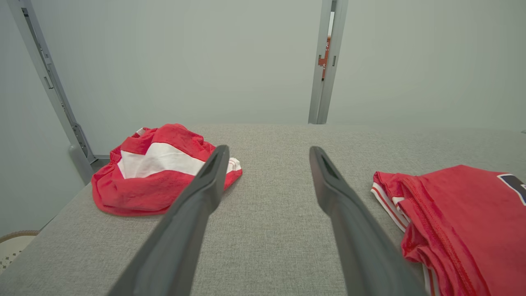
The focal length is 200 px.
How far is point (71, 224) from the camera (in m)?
0.244
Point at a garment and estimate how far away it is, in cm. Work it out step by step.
Location: (158, 159)
Edges: (113, 213), (183, 126)
Size in the image = sqrt((183 - 113)^2 + (213 - 126)^2) = 112 px
Actual size ≈ 14.4 cm
Distance from the camera = focal length * actual size / size in the image = 200 * 14.4 / 112 = 25.7 cm
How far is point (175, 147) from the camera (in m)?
0.259
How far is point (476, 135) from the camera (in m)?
0.466
